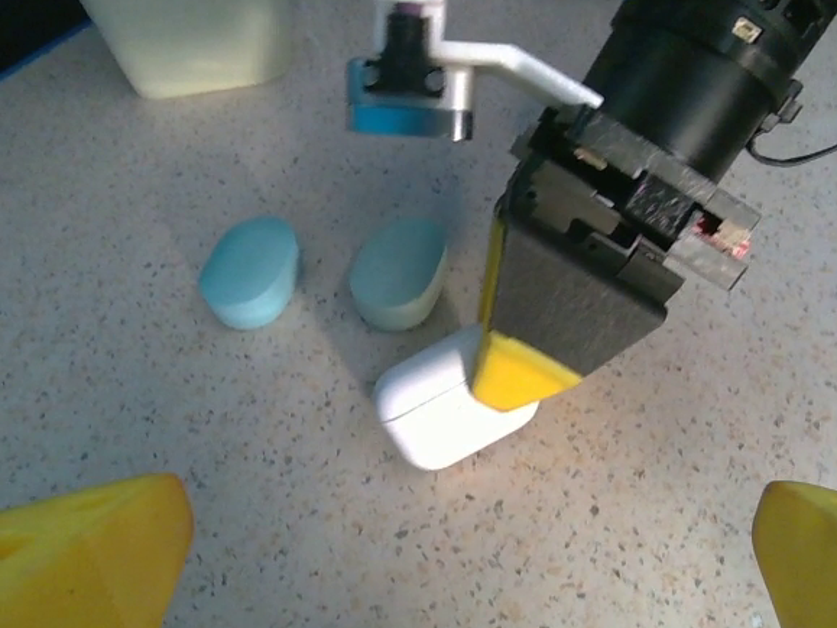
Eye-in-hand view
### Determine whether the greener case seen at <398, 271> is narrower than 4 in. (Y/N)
Y

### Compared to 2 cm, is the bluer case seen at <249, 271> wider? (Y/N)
Y

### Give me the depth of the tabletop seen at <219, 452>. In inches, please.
9.4 in

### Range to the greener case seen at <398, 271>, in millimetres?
261 mm

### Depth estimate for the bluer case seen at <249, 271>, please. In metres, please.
0.266 m

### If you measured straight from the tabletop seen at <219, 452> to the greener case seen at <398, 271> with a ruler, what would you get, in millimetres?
110 mm

